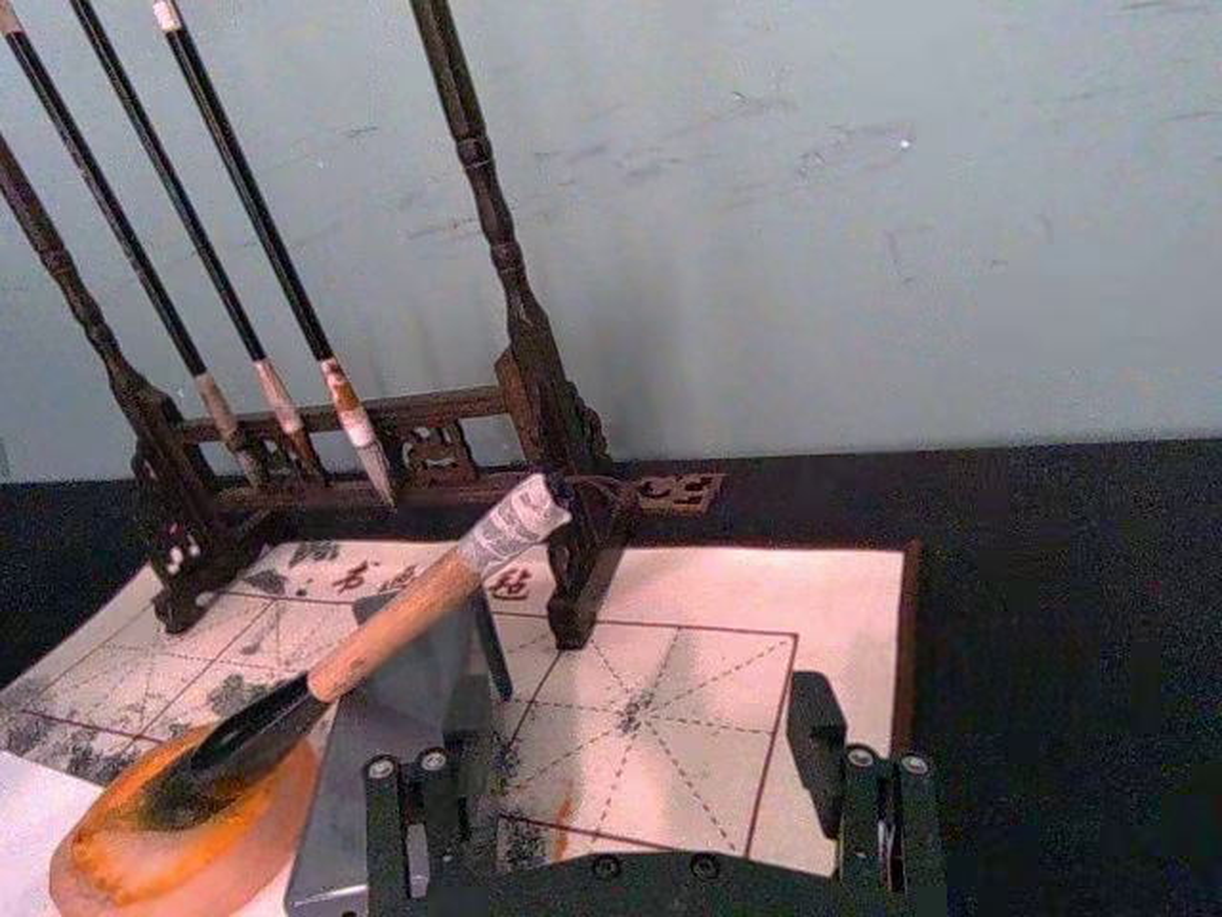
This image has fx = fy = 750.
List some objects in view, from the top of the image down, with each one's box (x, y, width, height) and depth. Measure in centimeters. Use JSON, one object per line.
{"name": "dark wooden brush stand", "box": [0, 0, 636, 648], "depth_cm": 43.4}
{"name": "wooden handled brush", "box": [52, 474, 519, 441], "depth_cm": 26.7}

